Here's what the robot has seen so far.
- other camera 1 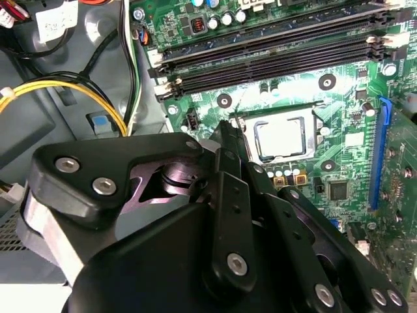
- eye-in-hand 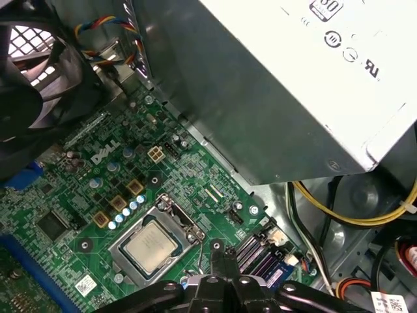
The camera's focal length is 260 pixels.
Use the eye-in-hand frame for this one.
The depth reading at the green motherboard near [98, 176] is 208 millimetres.
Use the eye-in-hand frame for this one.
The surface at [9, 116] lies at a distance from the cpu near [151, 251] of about 131 millimetres.
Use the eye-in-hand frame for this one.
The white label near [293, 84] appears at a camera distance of 85 millimetres.
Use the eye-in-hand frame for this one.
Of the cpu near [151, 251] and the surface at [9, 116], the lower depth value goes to the surface at [9, 116].
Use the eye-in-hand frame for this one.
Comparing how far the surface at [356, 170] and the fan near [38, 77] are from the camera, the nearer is the surface at [356, 170].
